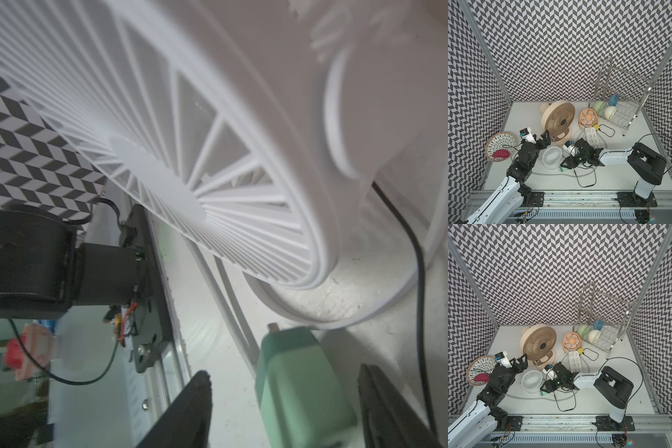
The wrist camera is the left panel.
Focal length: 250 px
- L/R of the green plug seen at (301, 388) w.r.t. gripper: right
